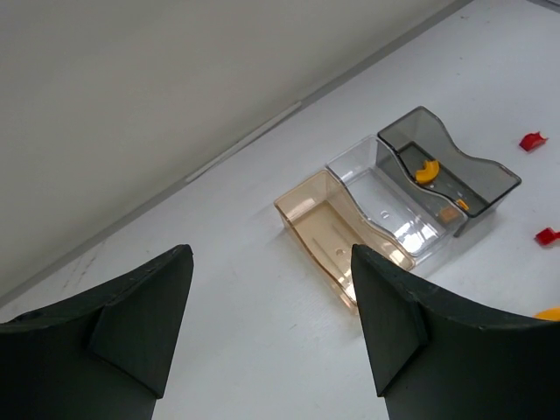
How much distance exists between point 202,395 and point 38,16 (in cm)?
41.4

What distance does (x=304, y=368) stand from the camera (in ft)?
1.26

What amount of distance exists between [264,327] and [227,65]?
34.9cm

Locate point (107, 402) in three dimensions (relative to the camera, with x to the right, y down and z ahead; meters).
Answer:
(-0.041, 0.044, 0.080)

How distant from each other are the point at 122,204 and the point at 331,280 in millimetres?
339

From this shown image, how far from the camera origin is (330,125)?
555mm

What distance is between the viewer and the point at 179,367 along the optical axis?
40.4 centimetres

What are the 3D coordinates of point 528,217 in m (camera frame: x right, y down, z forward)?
(0.313, 0.003, 0.430)

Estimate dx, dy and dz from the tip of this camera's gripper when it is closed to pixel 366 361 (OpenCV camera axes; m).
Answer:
(0.099, 0.147, 0.229)

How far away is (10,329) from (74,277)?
0.50 m

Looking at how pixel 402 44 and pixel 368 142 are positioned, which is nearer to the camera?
pixel 368 142

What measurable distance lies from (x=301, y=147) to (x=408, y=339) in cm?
47.9

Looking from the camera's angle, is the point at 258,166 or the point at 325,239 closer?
the point at 325,239

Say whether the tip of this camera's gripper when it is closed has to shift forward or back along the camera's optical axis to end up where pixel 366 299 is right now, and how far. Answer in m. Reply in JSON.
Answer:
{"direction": "back", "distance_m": 0.026}

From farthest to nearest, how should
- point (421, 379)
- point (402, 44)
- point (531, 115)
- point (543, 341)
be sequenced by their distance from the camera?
point (402, 44) > point (531, 115) > point (421, 379) > point (543, 341)

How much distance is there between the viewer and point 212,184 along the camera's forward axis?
1.745 ft

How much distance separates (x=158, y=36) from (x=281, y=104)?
0.811 ft

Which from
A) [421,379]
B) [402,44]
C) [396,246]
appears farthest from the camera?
[402,44]

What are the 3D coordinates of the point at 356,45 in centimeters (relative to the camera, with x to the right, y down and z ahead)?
(13.0, -29.7, 59.8)

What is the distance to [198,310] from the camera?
0.44 m

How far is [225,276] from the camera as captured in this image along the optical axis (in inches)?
17.85

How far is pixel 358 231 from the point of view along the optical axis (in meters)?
0.45

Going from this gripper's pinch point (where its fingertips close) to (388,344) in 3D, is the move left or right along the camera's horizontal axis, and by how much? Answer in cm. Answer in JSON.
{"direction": "right", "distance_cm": 3.6}

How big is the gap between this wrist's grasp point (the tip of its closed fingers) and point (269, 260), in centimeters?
30.8

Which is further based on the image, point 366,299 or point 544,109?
point 544,109

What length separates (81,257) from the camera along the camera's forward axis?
19.72 inches

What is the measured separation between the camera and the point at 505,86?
53.9 centimetres
